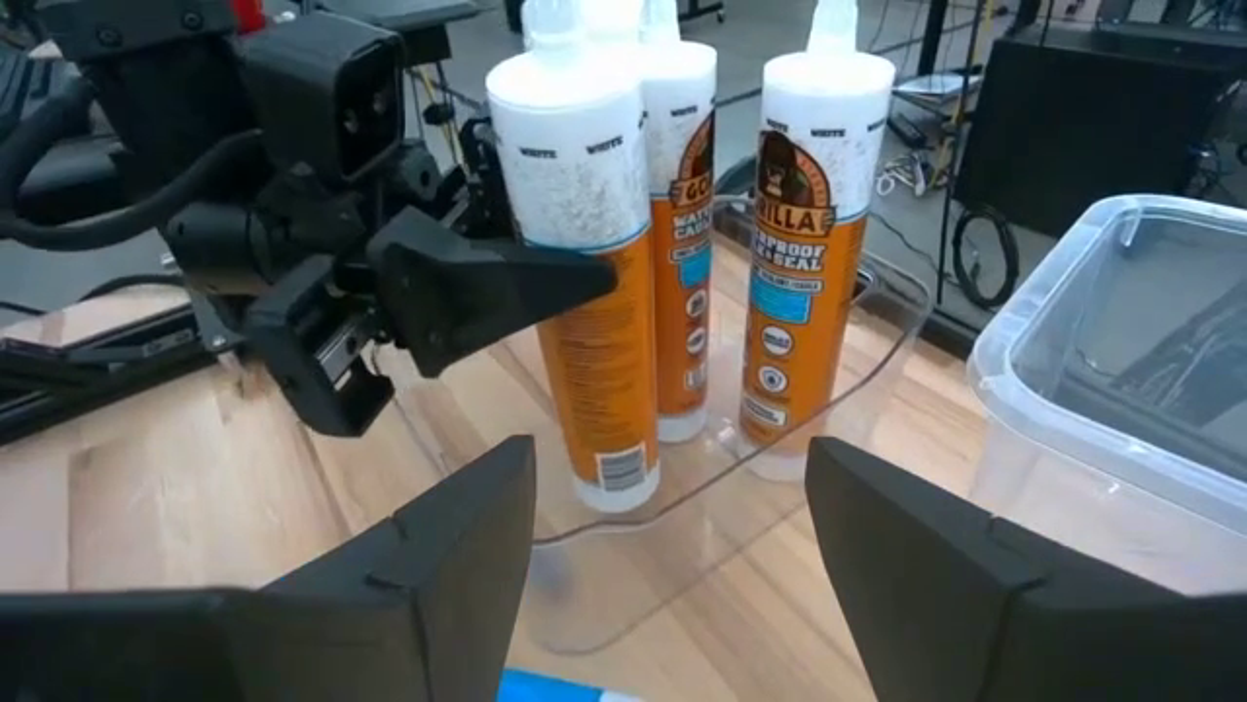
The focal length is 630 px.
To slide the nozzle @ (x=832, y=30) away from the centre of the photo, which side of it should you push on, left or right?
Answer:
left
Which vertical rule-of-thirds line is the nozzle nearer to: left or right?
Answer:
right
